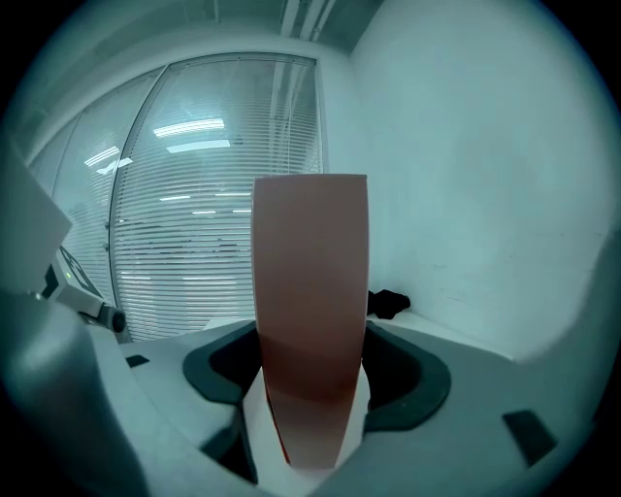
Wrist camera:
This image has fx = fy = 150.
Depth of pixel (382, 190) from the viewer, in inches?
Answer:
About 25.6 inches from the camera.
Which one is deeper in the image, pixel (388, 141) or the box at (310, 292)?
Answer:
Pixel (388, 141) is further.
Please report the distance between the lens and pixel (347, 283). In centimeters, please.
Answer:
It's 6.8 centimeters away.
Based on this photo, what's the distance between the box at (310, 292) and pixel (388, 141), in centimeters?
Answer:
Straight line: 80.6 centimeters.
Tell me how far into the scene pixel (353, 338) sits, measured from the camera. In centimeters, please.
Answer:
The camera is 7.2 centimeters from pixel (353, 338).
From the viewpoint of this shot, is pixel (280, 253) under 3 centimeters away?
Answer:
No
